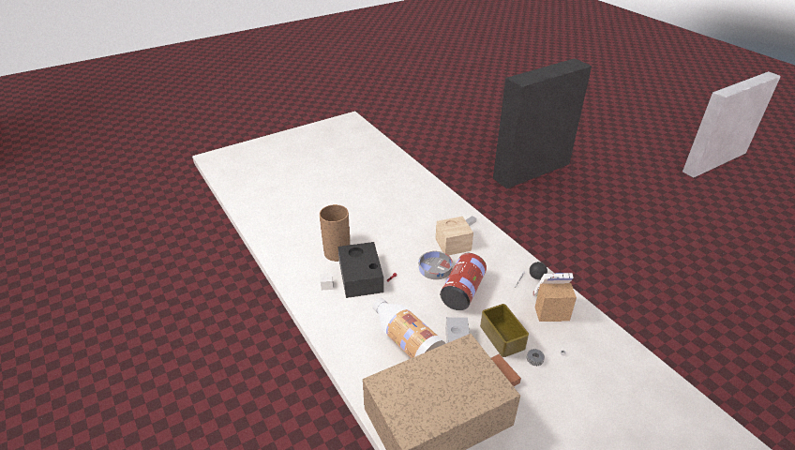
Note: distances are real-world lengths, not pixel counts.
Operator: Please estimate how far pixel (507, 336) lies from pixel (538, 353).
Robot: 7.2 centimeters.
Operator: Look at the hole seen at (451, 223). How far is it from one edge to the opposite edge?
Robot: 2.7 centimeters.
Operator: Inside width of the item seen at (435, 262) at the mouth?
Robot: 7.2 centimeters.
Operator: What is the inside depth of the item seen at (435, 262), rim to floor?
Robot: 1.6 centimeters.
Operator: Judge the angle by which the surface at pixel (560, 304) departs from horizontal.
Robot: 90°.
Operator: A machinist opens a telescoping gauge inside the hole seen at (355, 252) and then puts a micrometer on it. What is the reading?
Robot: 3.5 centimeters.
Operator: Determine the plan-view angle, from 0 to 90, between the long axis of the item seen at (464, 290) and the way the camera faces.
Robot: 25°.
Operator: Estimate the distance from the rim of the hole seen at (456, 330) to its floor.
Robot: 0.6 centimeters.
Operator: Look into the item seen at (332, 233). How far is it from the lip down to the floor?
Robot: 11.1 centimeters.
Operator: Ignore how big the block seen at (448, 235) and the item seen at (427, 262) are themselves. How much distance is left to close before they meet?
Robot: 1.0 centimeters.
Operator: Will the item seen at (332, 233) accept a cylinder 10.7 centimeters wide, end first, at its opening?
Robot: No.
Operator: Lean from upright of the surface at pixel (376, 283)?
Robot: 0°.
